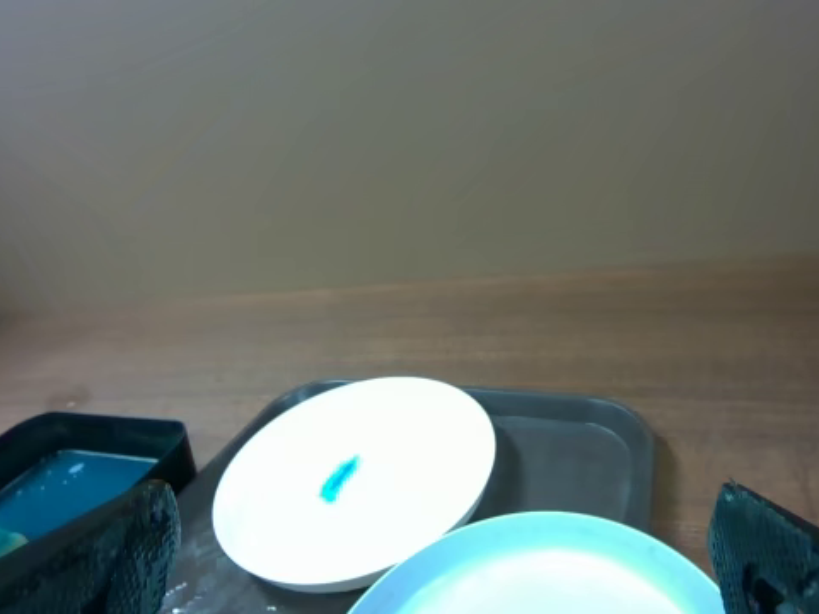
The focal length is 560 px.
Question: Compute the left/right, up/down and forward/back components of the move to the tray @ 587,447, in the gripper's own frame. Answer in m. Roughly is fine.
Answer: Measured from the fingertips in the tool frame, the tray @ 587,447 lies 0.09 m to the right, 0.16 m down and 0.22 m forward.

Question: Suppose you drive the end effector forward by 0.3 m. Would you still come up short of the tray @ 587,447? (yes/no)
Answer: no

